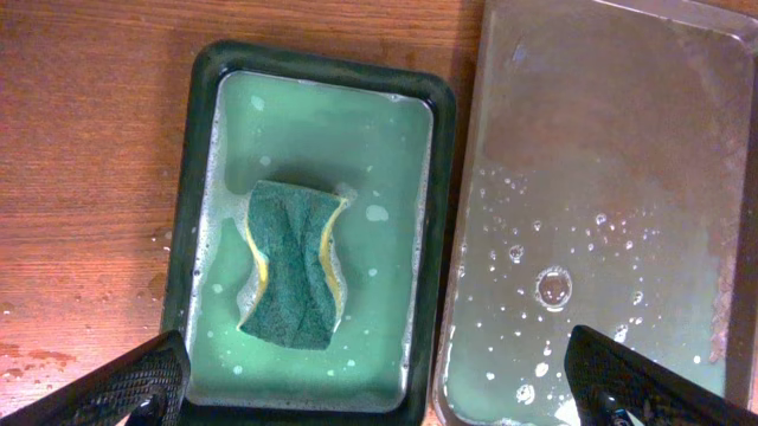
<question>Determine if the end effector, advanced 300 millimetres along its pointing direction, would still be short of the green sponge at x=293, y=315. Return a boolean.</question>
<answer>false</answer>
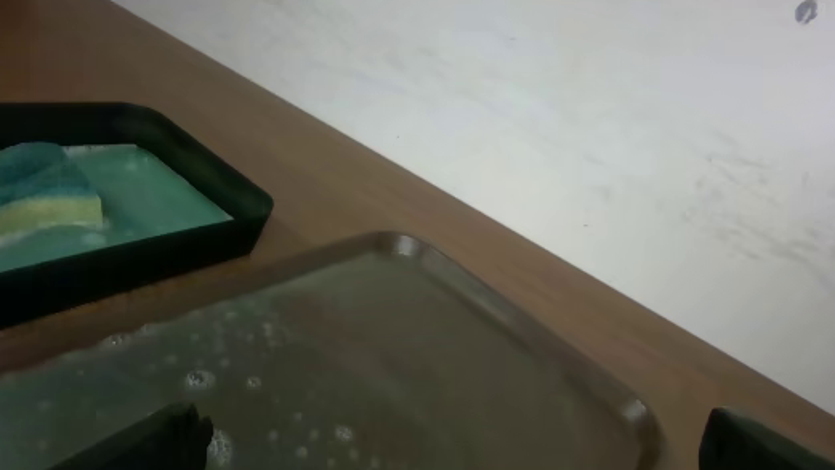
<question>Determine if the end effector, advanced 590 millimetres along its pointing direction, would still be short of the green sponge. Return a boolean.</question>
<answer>false</answer>
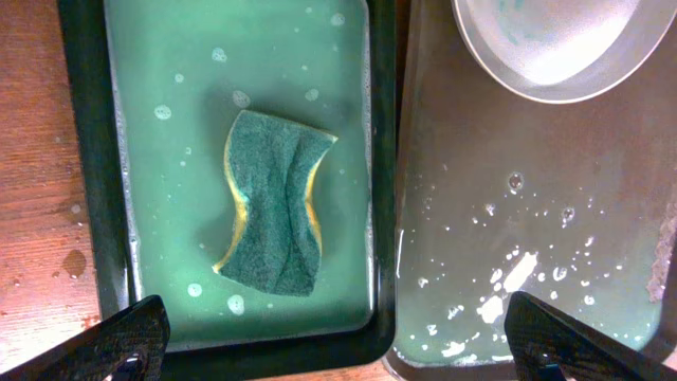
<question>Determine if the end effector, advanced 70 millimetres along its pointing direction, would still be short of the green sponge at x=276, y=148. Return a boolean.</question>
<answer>true</answer>
